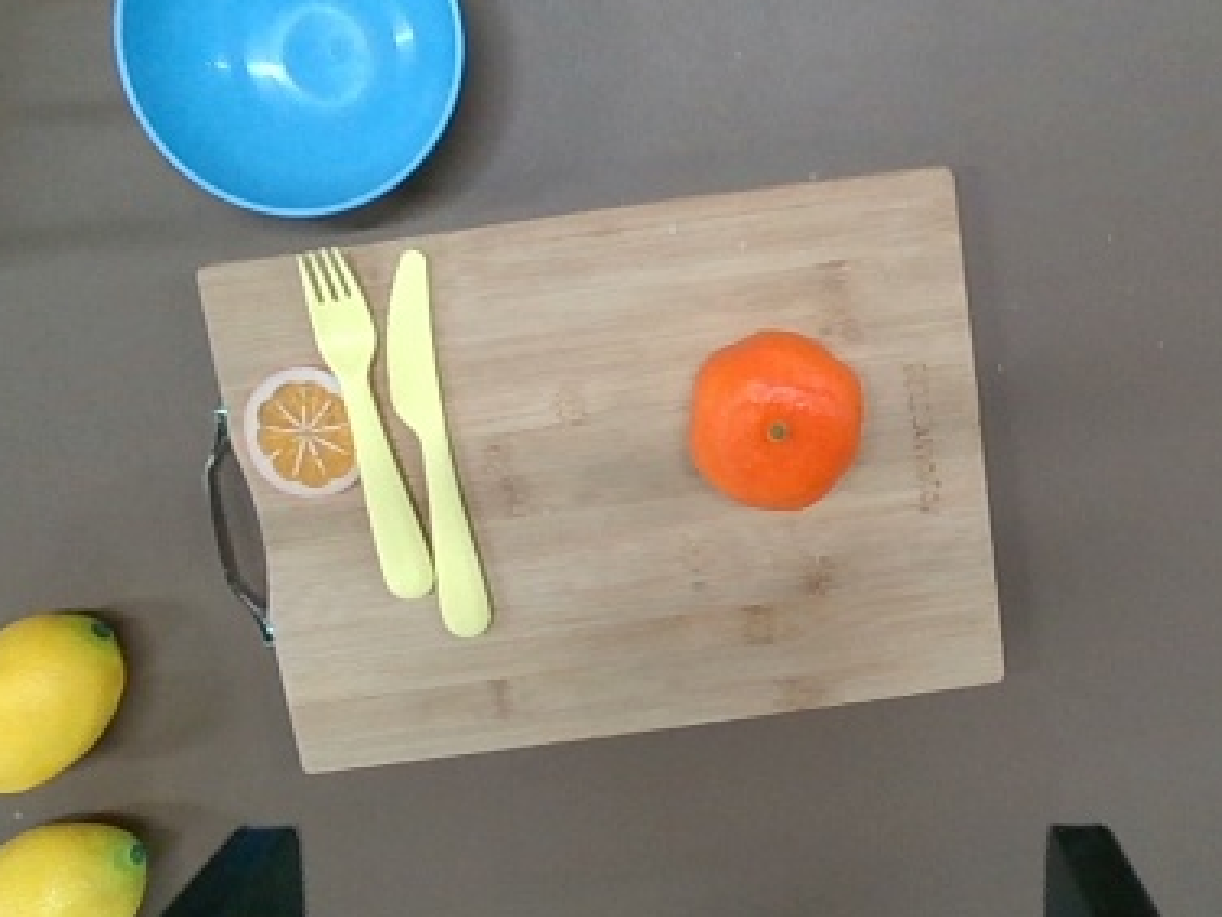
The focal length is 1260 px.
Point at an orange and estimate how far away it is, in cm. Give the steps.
Position in the image: (771, 398)
Endpoints: (776, 333), (776, 508)
Size in the image = 508 - 333 = 175 px
Real size ≈ 7.2 cm
Distance = focal length * real size / size in the image = 1260 * 7.2 / 175 = 51.8 cm
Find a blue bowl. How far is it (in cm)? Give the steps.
Position in the image: (287, 37)
Endpoints: (115, 39), (463, 39)
Size in the image = 463 - 115 = 348 px
Real size ≈ 13.4 cm
Distance = focal length * real size / size in the image = 1260 * 13.4 / 348 = 48.5 cm
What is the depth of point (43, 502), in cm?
56.7
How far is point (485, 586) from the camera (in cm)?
56.3
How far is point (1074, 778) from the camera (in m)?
0.605
